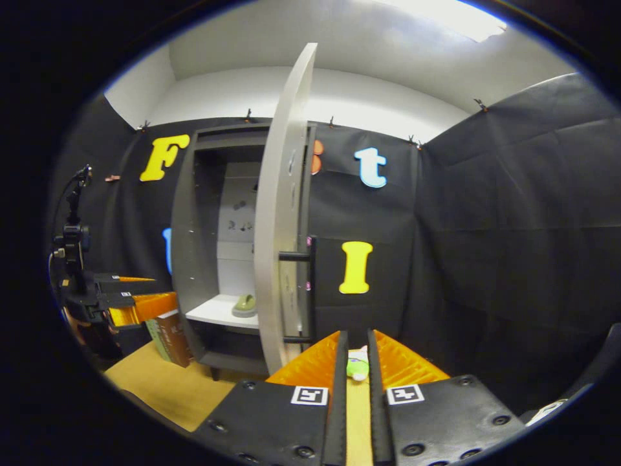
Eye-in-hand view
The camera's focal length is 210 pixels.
Question: If I'm looking through this camera, how far away is pixel (355, 186) (inches)?
Answer: about 39.8 inches

Question: Can you measure pixel (453, 101) to pixel (335, 161) (inches)?
Answer: about 67.2 inches

Question: Estimate how far from the lens pixel (417, 281) is. (Unit: inches)
Answer: about 38.5 inches

Question: Estimate the camera's range to pixel (375, 320). (Unit: inches)
Answer: about 39.9 inches

